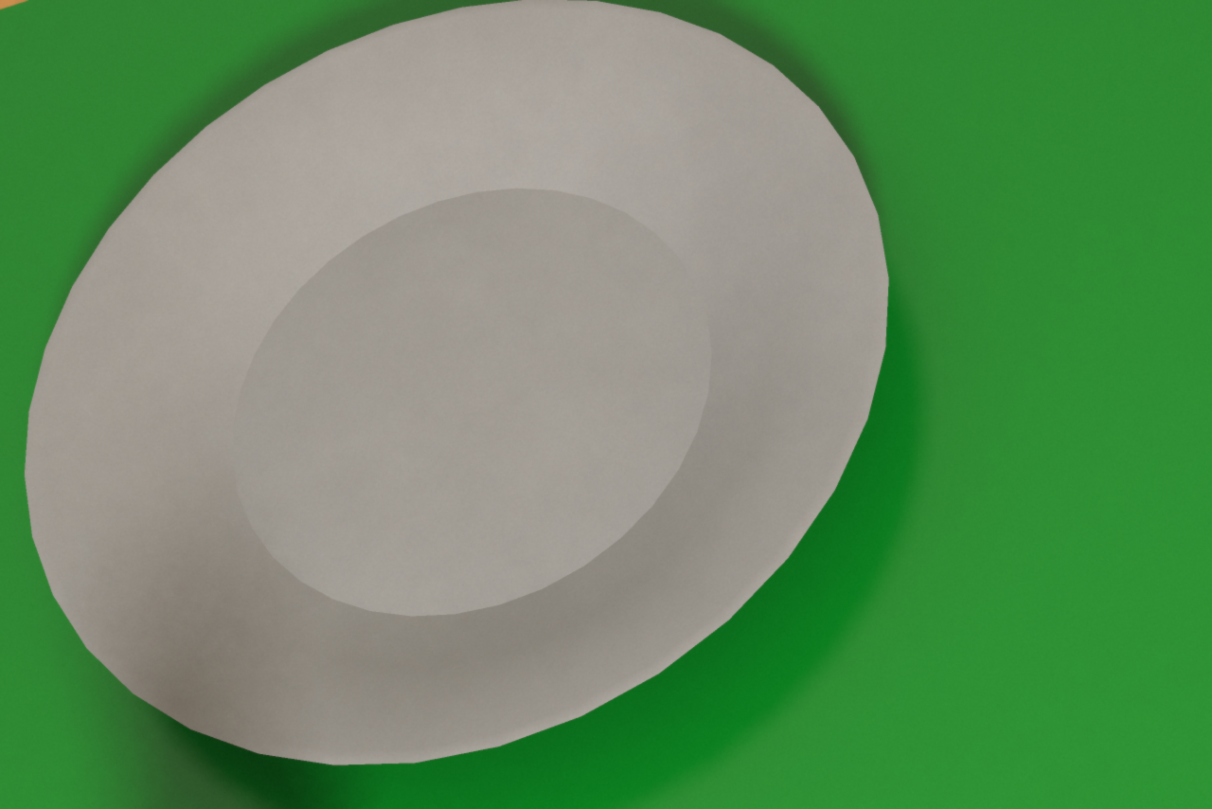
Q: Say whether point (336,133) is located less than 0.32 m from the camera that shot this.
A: nope
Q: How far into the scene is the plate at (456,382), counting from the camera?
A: 0.588 m from the camera.
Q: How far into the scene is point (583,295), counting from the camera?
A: 0.591 m.
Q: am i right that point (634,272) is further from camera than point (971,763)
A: yep
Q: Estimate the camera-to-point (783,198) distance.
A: Somewhere near 0.575 m.
